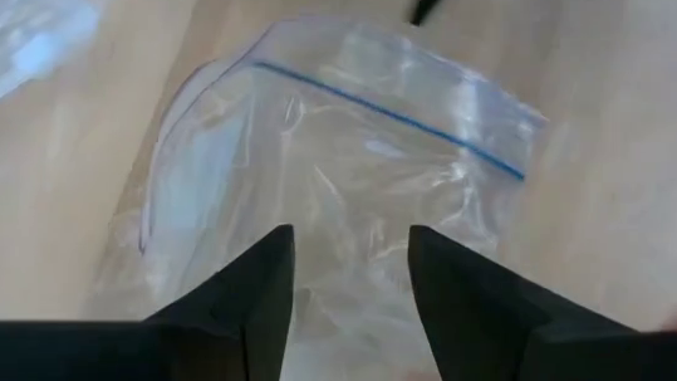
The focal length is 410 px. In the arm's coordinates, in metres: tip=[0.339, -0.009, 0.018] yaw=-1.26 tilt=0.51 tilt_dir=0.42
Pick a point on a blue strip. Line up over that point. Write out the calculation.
Blue strip: at (258, 64)
Spot straight below the gripper: (338, 240)
Gap right in the picture ≈ -0.026 m
Gap up in the picture ≈ 0.059 m
Picture right, in the arm's axes = (cos(yaw), sin(yaw)) = (cos(-1.26), sin(-1.26)) = (0.306, -0.952)
Picture up, in the arm's axes = (-sin(yaw), cos(yaw)) = (0.952, 0.306)
Move = gap right × picture right + gap up × picture up = -0.026 × (0.306, -0.952) + 0.059 × (0.952, 0.306) = (0.048, 0.043) m
Target = tip + move = (0.339, -0.009) + (0.048, 0.043) = (0.387, 0.034) m
Distance to move = √(0.048² + 0.043²) = 0.064 m
Lined up before the move (within 0.02 m)? 0.064 ≥ 0.02, so no
